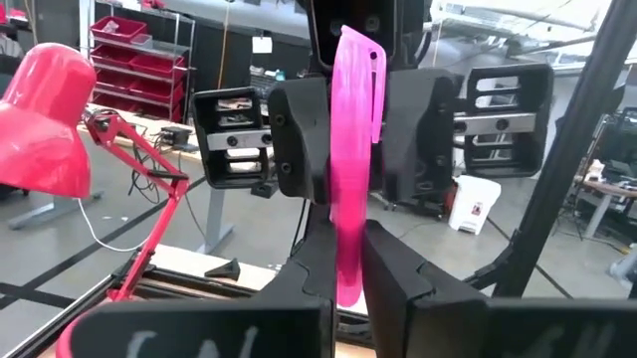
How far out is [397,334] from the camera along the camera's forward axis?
0.220 ft

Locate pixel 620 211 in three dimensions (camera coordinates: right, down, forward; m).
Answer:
(3.943, 0.388, 4.201)

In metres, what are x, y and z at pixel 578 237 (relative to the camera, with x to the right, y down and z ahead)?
(3.508, 0.754, 4.342)

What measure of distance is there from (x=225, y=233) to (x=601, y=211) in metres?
4.501

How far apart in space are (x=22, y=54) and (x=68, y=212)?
1.129 meters

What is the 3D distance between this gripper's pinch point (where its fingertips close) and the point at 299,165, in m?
0.068

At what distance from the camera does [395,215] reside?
3775mm

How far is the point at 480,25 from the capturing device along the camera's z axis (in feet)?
14.305

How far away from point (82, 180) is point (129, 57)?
4.947 m

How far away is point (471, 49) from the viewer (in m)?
4.496

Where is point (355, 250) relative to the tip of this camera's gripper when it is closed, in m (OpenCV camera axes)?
(0.001, 0.002, -0.009)

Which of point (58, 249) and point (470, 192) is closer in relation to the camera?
point (58, 249)

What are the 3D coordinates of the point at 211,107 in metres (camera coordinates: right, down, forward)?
(-0.063, -0.042, 0.184)

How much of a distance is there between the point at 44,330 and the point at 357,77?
659mm

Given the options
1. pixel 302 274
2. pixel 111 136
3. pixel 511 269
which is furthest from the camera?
pixel 511 269

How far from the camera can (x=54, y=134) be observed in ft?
0.938

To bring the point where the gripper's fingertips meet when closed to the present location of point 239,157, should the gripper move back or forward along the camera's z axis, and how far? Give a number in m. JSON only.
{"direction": "forward", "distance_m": 0.089}

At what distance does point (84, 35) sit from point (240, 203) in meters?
3.471

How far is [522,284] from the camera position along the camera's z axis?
552 mm

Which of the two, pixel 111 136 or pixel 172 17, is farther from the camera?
pixel 172 17

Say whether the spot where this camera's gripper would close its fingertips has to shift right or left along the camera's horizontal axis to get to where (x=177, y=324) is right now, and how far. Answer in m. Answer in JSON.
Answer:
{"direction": "left", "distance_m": 0.026}

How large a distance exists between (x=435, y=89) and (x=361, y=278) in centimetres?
9.8

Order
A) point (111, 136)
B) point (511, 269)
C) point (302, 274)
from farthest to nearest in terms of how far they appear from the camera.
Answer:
point (511, 269)
point (111, 136)
point (302, 274)

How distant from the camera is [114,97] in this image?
430.7cm

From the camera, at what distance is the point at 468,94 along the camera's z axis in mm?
172

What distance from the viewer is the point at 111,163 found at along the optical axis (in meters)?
3.481
